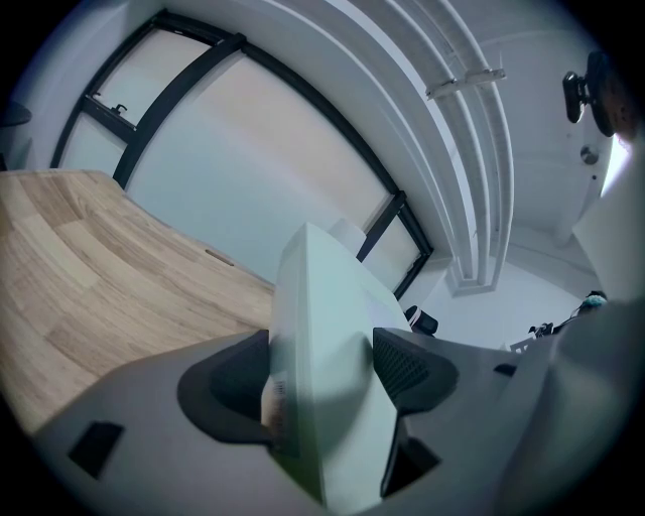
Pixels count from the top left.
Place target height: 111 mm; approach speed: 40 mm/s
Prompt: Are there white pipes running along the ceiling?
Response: Yes, white pipes run along the ceiling.

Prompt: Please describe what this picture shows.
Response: A wide-angle view shows a gripper with dark fingers holding a pale, box-like object beside a wooden surface, with dark-framed frosted panels and white ceiling pipes in the background.

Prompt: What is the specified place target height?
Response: 111 mm

Prompt: Is pixel column 447, row 330 at less than 300 centimetres from the camera? Write 1 for yes and 0 for no.
Response: 1

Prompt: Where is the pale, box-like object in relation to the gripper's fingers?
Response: Between the two dark fingers.

